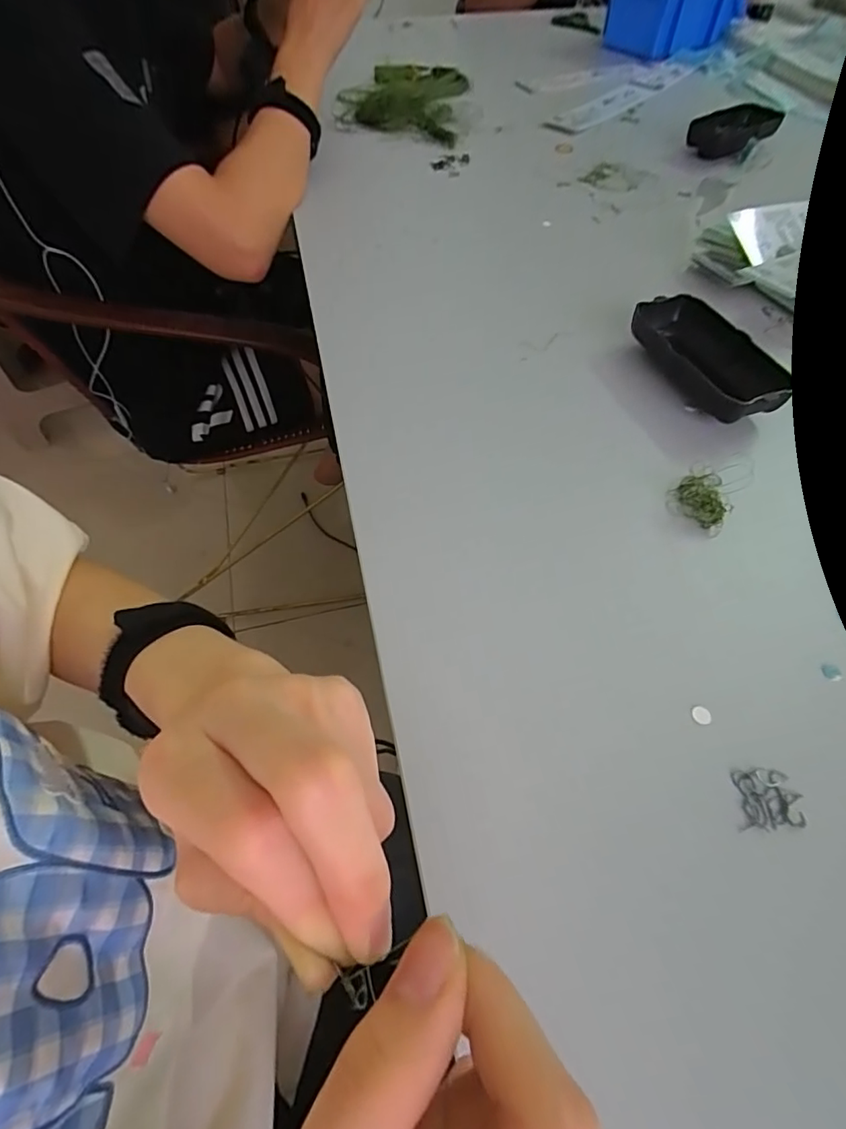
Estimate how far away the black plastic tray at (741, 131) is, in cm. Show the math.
Endpoints: (686, 145), (785, 116)
True size ≈ 10.9 cm
Size in the image = √((785 - 686)² + (145 - 116)²) = 103 px
Focal length ≈ 520 px
Depth = focal length · true size / size in the image = 520 · 10.9 / 103 = 55.0 cm
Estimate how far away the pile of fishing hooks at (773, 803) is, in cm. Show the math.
Endpoints: (731, 771), (805, 826)
True size ≈ 3.7 cm
Size in the image = √((805 - 731)² + (826 - 771)²) = 92 px
Depth = focal length · true size / size in the image = 520 · 3.7 / 92 = 20.9 cm
